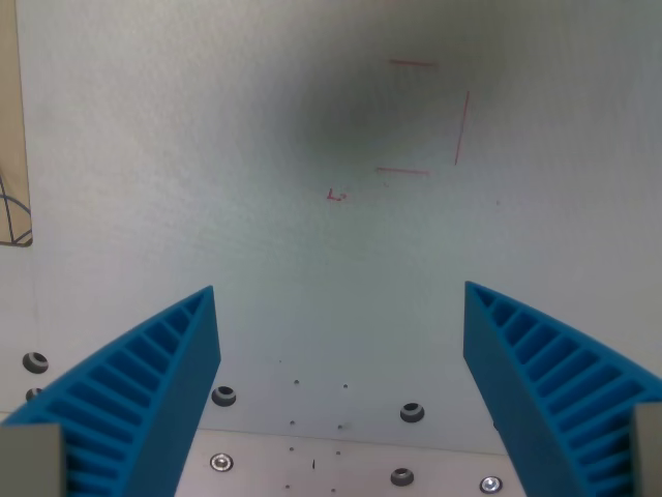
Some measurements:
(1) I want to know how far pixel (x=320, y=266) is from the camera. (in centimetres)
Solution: About 42.5 centimetres.
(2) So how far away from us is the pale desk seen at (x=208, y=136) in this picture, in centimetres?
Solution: About 38.7 centimetres.
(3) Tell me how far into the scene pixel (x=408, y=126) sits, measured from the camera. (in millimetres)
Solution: About 385 millimetres.
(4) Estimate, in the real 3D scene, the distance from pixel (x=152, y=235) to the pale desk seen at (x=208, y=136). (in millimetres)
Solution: About 79 millimetres.
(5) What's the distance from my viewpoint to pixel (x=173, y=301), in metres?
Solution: About 0.436 metres.
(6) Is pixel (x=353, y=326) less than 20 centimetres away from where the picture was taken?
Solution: No.
